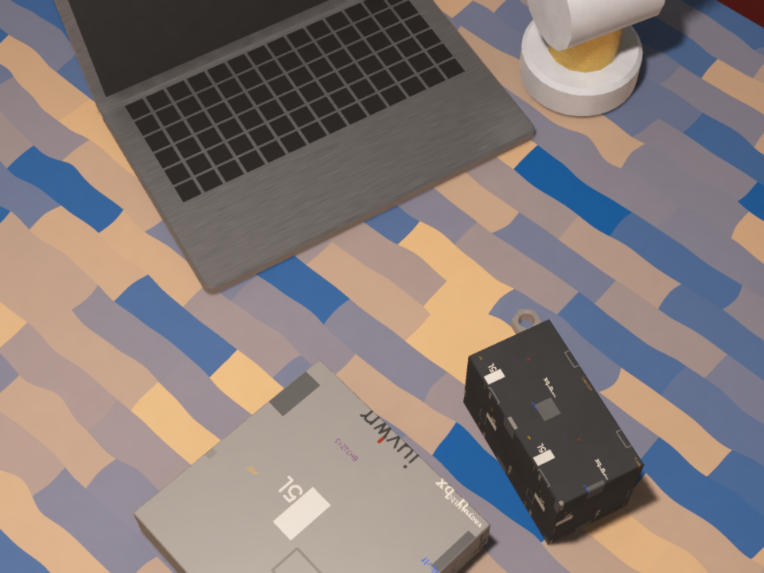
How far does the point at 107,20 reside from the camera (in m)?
1.041

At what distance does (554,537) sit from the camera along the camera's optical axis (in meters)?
0.889

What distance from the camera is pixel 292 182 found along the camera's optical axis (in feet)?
3.412

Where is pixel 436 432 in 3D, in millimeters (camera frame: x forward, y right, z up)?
(942, 40, -106)

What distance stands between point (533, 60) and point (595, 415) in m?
0.342

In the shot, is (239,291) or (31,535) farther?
(239,291)

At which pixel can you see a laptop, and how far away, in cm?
(286, 115), 107.3 cm

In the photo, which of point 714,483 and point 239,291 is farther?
point 239,291

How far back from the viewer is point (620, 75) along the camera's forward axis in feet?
3.492

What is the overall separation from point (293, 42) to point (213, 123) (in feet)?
0.349

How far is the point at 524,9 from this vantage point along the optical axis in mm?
1147

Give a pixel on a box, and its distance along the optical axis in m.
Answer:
(313, 495), 0.877 m

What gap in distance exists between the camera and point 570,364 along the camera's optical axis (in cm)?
88.6

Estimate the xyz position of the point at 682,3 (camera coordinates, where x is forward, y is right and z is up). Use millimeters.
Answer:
(1150, 266, 250)

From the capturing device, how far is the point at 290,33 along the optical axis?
111.9cm

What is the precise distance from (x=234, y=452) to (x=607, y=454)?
0.253 metres

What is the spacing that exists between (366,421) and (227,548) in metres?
0.129

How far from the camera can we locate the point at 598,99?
1065 mm

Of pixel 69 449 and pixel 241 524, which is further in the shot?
pixel 69 449
